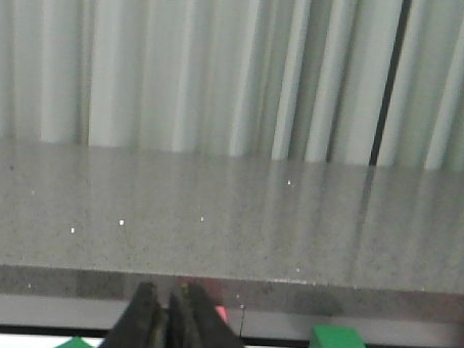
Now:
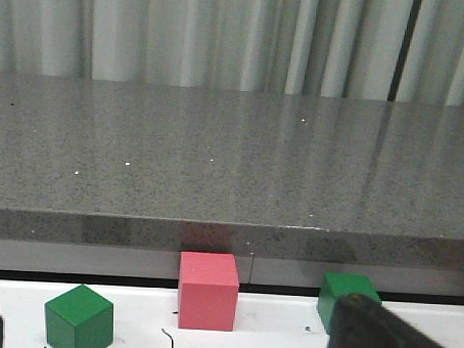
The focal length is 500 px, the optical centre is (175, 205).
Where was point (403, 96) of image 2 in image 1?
[383, 161]
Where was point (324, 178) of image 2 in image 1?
[310, 235]
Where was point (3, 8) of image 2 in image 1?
[6, 80]
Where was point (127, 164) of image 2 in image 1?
[121, 222]
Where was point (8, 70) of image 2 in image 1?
[8, 136]
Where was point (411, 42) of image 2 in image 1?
[388, 111]
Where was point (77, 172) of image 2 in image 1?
[73, 230]
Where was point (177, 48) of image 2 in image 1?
[169, 116]
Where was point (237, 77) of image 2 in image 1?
[226, 142]
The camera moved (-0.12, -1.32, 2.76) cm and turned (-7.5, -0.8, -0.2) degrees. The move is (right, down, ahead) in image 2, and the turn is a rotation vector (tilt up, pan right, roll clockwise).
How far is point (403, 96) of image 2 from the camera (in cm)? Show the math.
Same point in image 1: (383, 161)
Lens distortion: small
With the camera's turn undone = (383, 161) rotated by (7.5, 0.8, 0.2) degrees = (396, 94)
Disparity in x = 396 - 403 = -7 px, too small to triangulate
Depth by eye ≈ 114.2 cm
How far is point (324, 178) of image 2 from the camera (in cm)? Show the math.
Same point in image 1: (310, 235)
Lens distortion: small
With the camera's turn undone = (310, 235) rotated by (7.5, 0.8, 0.2) degrees = (318, 170)
Disparity in y = 170 - 178 = -8 px, too small to triangulate
Depth by eye ≈ 69.4 cm
